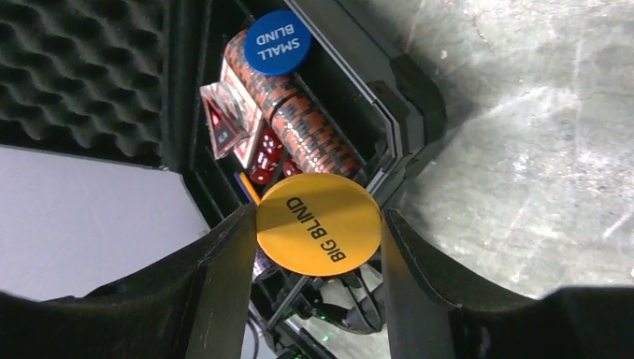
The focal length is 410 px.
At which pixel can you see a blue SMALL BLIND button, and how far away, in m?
(277, 42), 0.273 m

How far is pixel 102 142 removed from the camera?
474mm

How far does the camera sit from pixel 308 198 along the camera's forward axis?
0.476 feet

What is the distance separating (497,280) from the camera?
230mm

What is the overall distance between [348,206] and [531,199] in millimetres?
106

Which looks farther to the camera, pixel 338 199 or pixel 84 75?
pixel 84 75

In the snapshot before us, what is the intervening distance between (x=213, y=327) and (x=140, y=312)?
3.5cm

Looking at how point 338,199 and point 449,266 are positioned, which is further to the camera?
point 338,199

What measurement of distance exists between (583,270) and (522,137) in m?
0.069

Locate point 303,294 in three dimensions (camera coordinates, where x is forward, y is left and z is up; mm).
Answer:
(339, 11, -95)

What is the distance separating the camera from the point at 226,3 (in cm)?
31.1

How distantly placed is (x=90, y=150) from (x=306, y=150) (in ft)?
1.092

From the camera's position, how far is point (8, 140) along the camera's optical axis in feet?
1.482

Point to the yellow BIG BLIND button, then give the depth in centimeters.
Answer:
(318, 223), 14.9 centimeters

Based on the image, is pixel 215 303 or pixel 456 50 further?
pixel 456 50

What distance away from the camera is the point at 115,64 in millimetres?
385

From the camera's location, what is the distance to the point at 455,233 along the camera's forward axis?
242mm

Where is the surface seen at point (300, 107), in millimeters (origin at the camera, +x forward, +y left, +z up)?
(263, 10, 47)

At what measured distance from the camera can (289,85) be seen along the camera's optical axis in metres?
0.269
